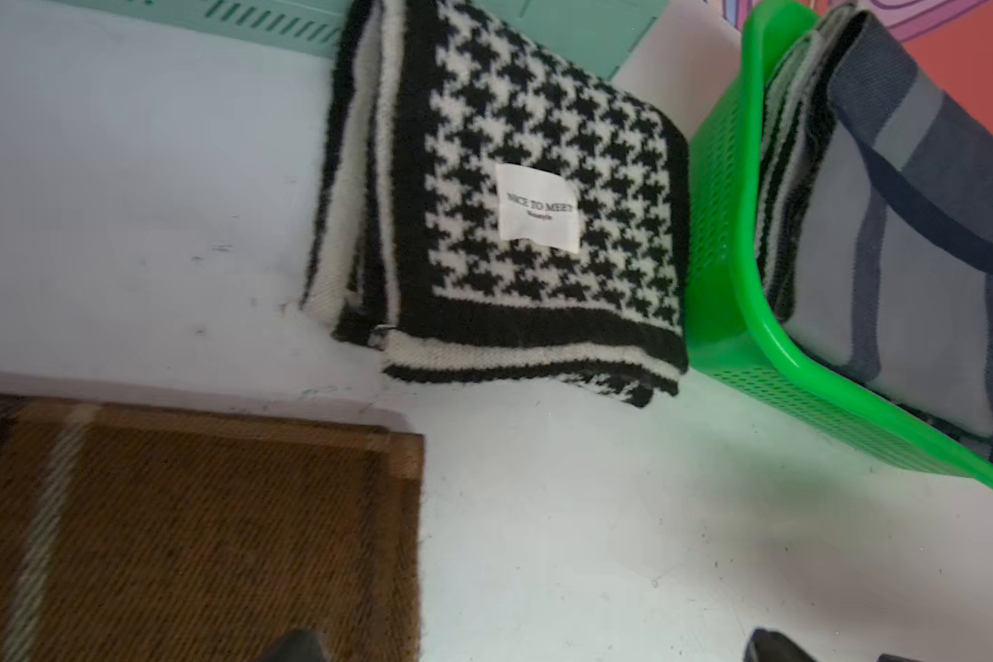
What's the minimum gripper opening that fits around the white label? I need it in centimetres.
Answer:
It measures about 4.6 cm.
Estimate the camera's range to the black-and-white houndstooth scarf. I need it in centimetres.
Answer:
About 22.2 cm from the camera.
i need the depth for the white label
I need it in centimetres.
Answer:
Roughly 25.2 cm from the viewpoint.
What's the spatial distance between the black-and-white houndstooth scarf located at (452, 96) and the basket located at (725, 331)? I need it in centimetres.
Answer:
About 18.9 cm, straight-line.
How far is the basket located at (725, 331) from me, looking through this camera? I need it in centimetres.
Answer:
Depth: 27.6 cm.
